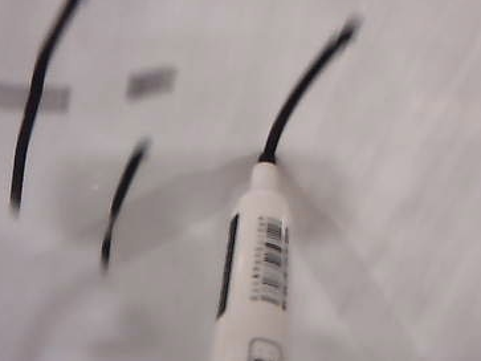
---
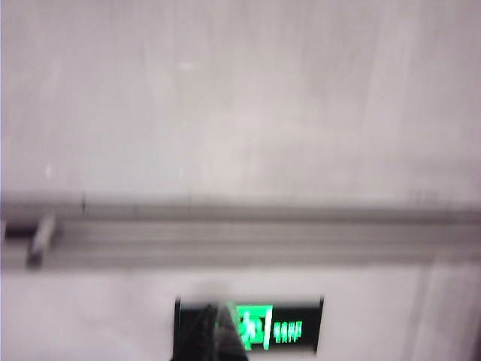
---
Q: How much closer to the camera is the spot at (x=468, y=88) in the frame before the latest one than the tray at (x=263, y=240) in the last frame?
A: 30.9 cm
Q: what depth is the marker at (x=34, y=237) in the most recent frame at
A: approximately 41.3 cm
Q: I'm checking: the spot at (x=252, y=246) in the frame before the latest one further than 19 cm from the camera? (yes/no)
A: no
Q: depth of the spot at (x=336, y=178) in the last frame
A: approximately 47.1 cm
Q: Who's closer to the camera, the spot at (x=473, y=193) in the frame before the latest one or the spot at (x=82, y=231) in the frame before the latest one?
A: the spot at (x=473, y=193) in the frame before the latest one
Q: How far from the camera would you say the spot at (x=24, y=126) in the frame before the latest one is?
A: approximately 16.5 cm
